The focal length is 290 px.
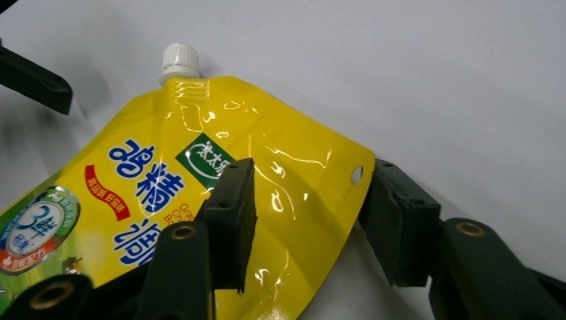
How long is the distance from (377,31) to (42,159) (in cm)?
22.4

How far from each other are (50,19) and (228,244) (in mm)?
328

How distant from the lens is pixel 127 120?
0.163 metres

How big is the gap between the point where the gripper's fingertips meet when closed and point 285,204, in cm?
1.4

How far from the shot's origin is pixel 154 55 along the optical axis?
20.2cm

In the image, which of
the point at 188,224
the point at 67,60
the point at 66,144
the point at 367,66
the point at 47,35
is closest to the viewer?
the point at 188,224

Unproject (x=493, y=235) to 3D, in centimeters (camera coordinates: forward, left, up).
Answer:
(6.4, -4.7, -1.7)

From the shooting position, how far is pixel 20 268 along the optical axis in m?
0.128

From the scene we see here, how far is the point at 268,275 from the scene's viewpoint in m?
0.107

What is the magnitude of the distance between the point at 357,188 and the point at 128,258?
10.0 centimetres

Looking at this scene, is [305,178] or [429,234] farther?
[305,178]

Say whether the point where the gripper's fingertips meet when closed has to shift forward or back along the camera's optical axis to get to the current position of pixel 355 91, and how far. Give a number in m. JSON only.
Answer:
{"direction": "forward", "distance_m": 0.029}

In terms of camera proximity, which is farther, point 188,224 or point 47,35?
point 47,35

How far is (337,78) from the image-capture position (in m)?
0.148

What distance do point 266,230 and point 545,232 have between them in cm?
9.6

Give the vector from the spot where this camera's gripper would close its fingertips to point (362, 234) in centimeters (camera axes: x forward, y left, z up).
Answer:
(0.1, -2.2, -2.3)

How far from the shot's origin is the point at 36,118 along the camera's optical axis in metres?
0.212

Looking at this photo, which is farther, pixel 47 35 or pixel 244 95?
pixel 47 35

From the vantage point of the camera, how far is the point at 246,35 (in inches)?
7.20

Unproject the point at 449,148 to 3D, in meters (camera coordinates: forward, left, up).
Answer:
(0.117, -0.068, 0.005)

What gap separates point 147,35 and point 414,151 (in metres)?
0.203

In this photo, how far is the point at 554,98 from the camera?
0.371 feet

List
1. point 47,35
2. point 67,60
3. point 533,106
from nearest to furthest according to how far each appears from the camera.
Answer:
point 533,106
point 67,60
point 47,35

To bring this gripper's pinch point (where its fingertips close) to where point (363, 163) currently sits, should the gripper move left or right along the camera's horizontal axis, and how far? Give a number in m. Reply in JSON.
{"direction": "right", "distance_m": 0.018}

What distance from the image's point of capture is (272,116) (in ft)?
0.447

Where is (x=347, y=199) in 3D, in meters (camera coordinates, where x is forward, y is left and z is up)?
(0.098, -0.022, -0.013)
